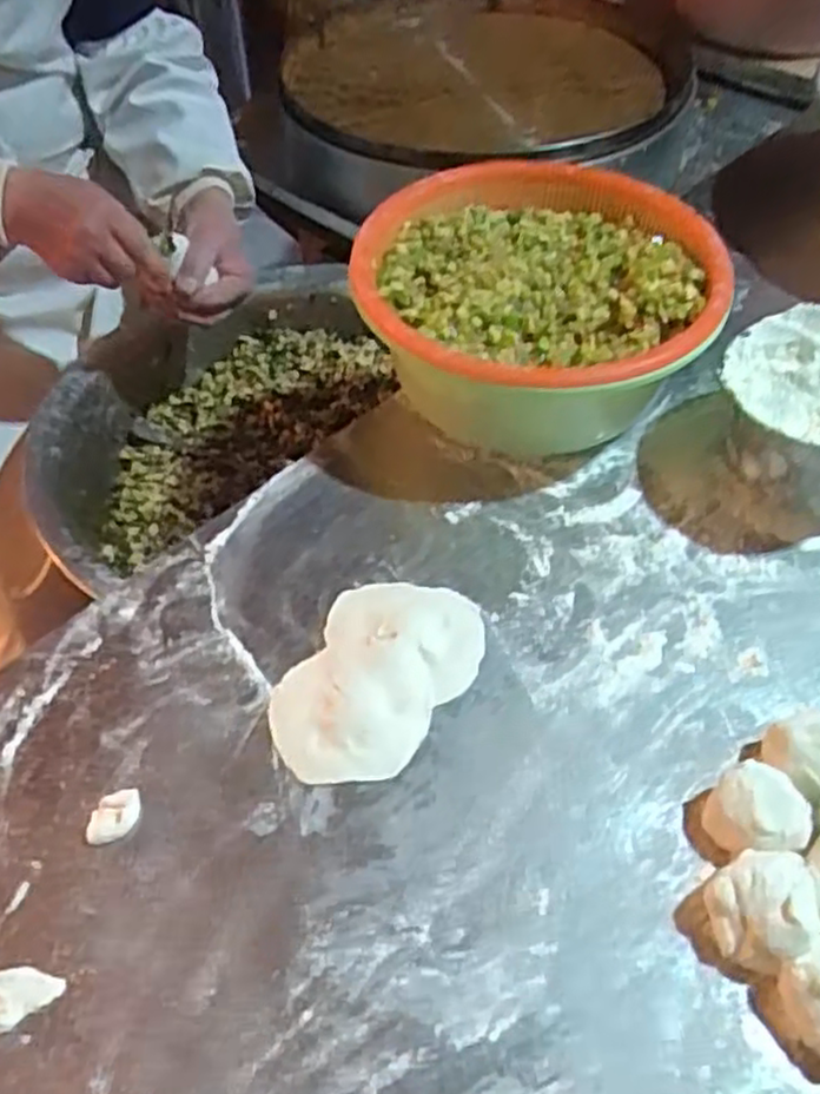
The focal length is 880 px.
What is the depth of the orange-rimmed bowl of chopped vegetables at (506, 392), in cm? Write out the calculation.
Opposite edges: (350, 292), (734, 292)
Real size ≈ 30.4 cm
Size in pixels = 734 − 350 = 384 px
Distance from the camera = focal length × real size / size in pixels = 880 × 30.4 / 384 = 69.7 cm
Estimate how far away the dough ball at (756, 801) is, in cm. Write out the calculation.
Opposite edges: (701, 815), (812, 814)
Real size ≈ 6.1 cm
Size in pixels = √((812 − 701)² + (815 − 814)²) = 111 px
Distance from the camera = focal length × real size / size in pixels = 880 × 6.1 / 111 = 48.4 cm
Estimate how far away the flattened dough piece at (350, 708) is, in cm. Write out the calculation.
Opposite edges: (267, 712), (432, 712)
Real size ≈ 10.1 cm
Size in pixels = 432 − 267 = 165 px
Distance from the camera = focal length × real size / size in pixels = 880 × 10.1 / 165 = 53.9 cm
